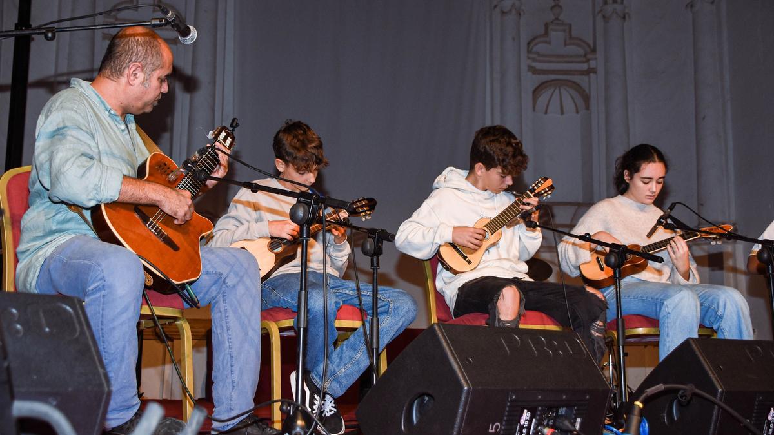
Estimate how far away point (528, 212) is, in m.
3.314
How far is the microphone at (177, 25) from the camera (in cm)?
229.7
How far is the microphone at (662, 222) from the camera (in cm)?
329.3
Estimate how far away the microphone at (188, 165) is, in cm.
264.6
